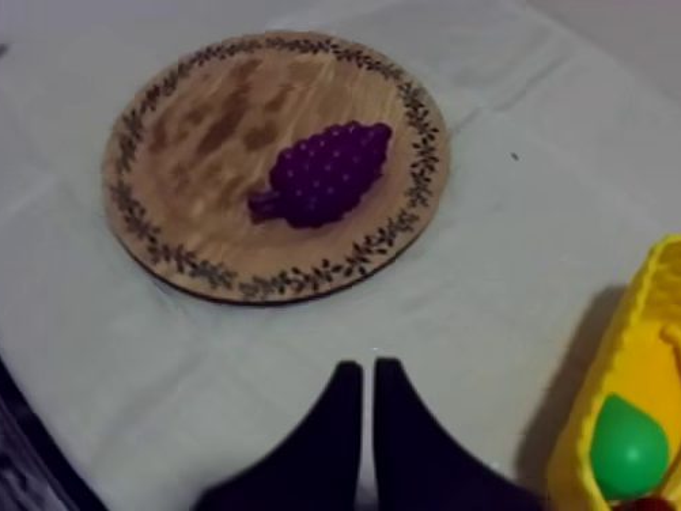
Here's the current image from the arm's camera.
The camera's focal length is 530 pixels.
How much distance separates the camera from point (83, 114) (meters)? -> 0.473 meters
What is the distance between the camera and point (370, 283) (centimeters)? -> 39.4 centimeters
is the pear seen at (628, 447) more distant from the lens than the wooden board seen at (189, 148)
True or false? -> false
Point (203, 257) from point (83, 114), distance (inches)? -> 8.9 inches
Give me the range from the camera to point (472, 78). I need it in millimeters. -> 510 millimeters
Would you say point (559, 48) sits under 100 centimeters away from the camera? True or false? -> true
